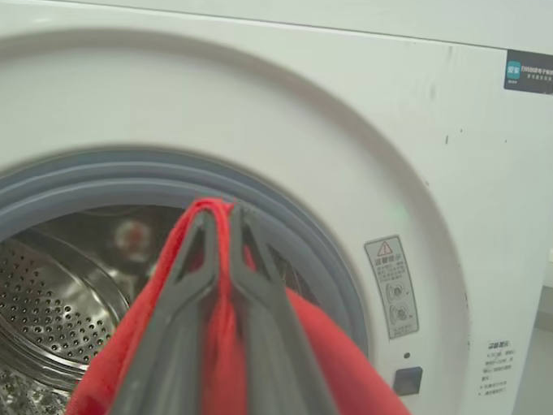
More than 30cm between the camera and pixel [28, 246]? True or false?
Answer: true
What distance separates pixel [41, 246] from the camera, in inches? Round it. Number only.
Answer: 23
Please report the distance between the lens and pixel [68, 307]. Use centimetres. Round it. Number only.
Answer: 62
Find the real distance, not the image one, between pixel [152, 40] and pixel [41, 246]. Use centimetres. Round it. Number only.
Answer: 50
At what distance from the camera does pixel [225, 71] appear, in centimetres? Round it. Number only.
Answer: 22
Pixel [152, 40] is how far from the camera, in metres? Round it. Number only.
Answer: 0.20
